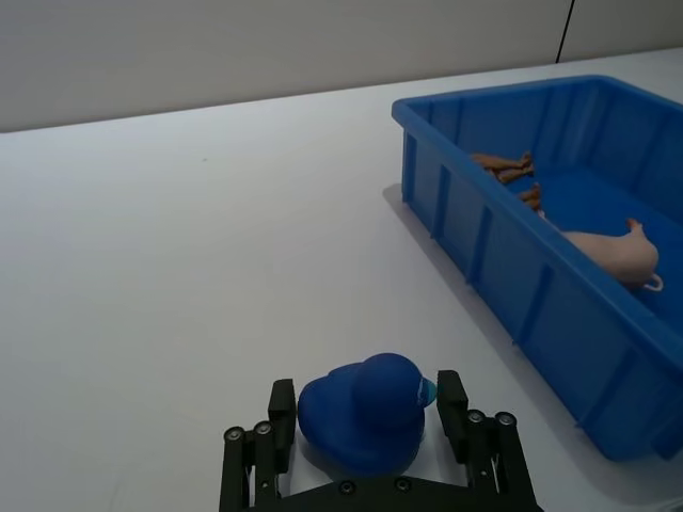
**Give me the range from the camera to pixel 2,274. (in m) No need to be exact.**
0.25 m

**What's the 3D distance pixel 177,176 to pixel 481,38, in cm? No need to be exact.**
44 cm

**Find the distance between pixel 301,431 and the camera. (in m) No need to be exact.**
0.17 m

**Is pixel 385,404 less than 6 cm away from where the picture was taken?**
no

